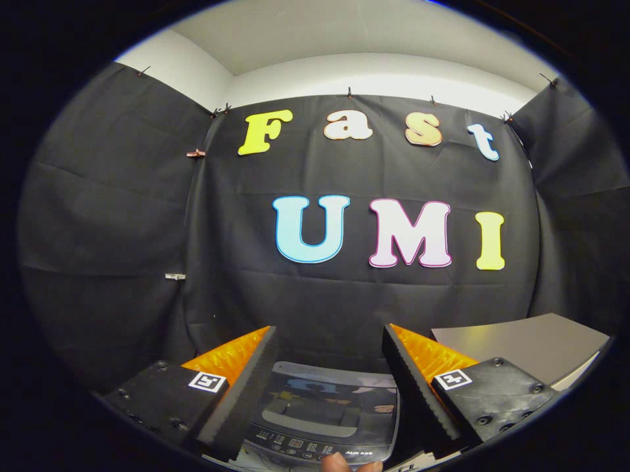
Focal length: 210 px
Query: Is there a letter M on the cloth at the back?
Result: Yes, there is a pale pink or lilac M on the cloth.
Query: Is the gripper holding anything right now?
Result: No, its jaws are open and don't appear to be holding anything.
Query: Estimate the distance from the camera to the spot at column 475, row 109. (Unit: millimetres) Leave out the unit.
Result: 629
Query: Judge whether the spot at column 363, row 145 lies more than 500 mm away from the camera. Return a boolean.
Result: True
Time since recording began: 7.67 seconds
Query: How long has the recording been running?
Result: It has been running for 7.67 seconds.
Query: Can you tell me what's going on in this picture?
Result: A fisheye view shows an open gripper with orange and black jaws in front of a dark machine with a glossy lid, with colourful letters hung on black cloth behind it.
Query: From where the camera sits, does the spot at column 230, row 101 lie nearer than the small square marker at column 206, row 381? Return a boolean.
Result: False
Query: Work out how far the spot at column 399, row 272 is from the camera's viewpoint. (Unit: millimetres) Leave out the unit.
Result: 607
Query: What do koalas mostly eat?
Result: Koalas mostly eat eucalyptus leaves.
